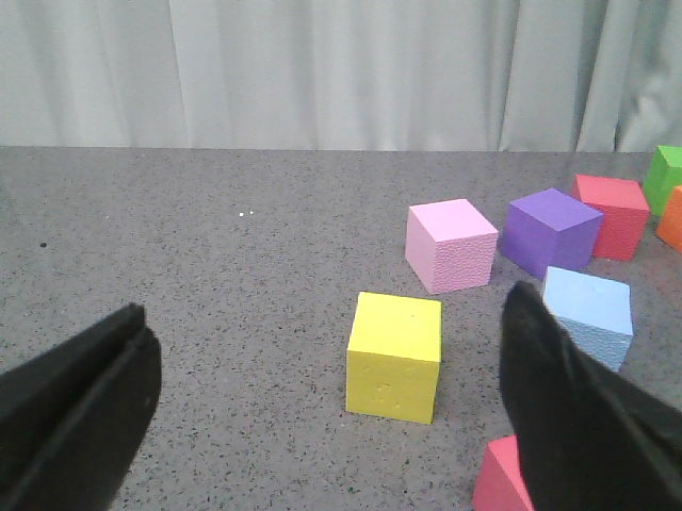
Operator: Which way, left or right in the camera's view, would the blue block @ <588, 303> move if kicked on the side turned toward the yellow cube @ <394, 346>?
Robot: right
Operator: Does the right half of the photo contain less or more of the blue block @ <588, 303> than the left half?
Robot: more
